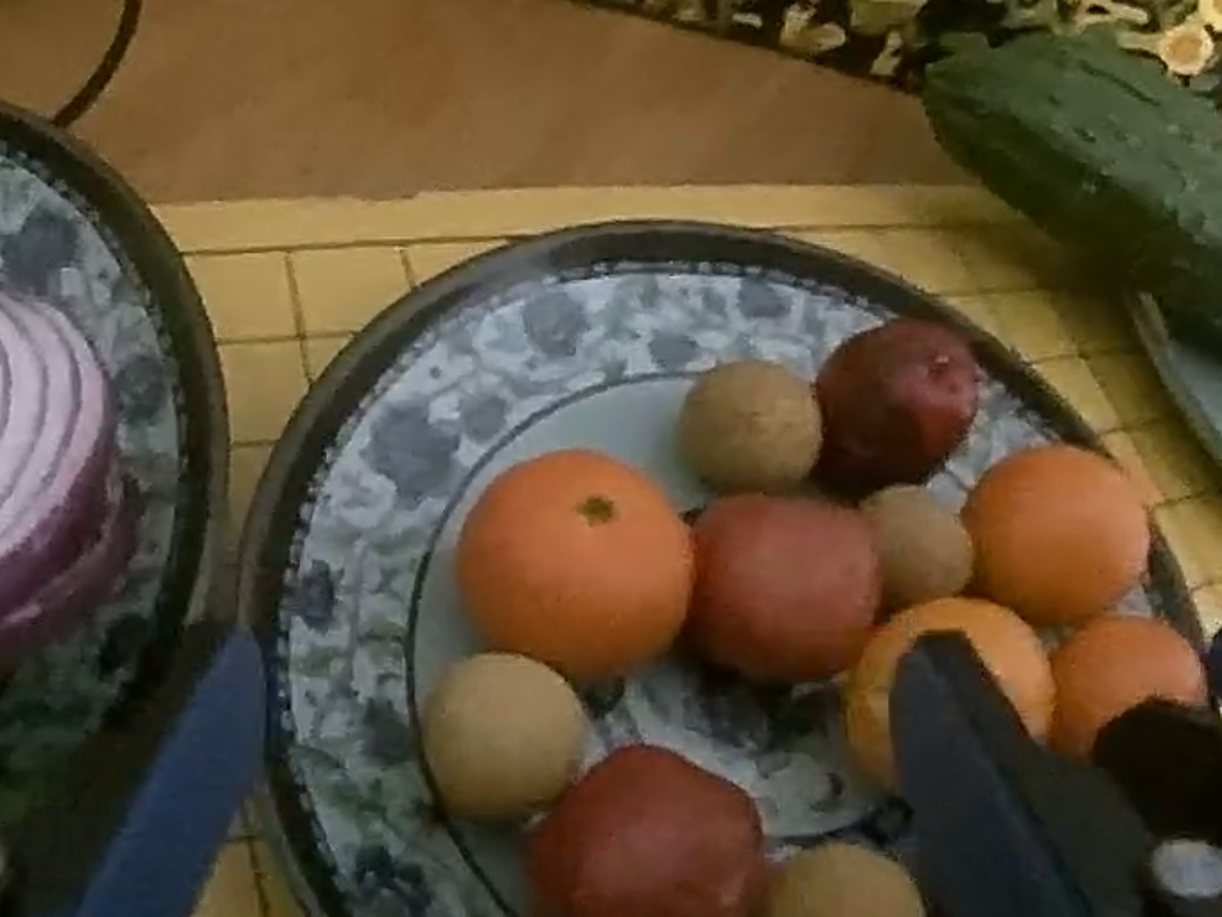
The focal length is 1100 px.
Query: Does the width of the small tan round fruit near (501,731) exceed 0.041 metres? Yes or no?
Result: no
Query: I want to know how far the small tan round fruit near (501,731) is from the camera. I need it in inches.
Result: 6 inches
